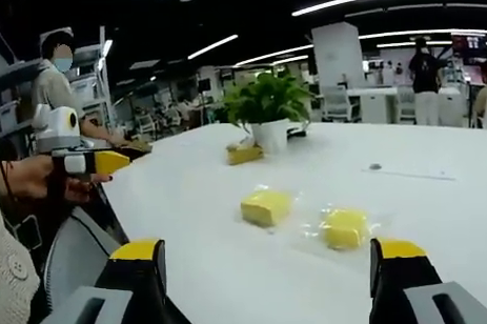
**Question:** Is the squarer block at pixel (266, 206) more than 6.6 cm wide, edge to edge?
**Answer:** Yes

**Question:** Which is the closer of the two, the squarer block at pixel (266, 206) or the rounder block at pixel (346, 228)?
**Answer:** The rounder block

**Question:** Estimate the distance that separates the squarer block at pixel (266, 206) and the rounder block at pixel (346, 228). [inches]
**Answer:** Approximately 6.5 in

